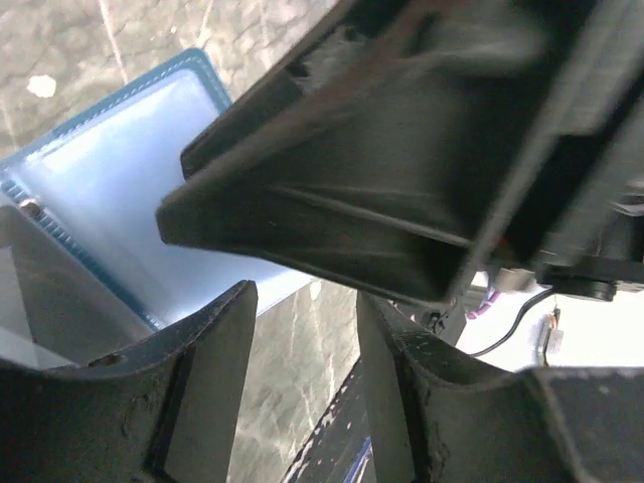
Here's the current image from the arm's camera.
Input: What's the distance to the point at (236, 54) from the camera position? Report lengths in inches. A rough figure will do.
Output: It's 7 inches away.
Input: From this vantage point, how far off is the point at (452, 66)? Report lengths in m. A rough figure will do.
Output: It's about 0.06 metres away.
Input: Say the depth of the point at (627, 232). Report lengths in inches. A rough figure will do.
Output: It's 11 inches away.
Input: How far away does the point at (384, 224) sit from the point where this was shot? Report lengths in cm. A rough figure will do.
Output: I'd estimate 10 centimetres.
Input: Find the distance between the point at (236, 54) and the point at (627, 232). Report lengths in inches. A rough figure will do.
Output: My estimate is 12 inches.
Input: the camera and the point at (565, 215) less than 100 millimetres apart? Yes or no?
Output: yes
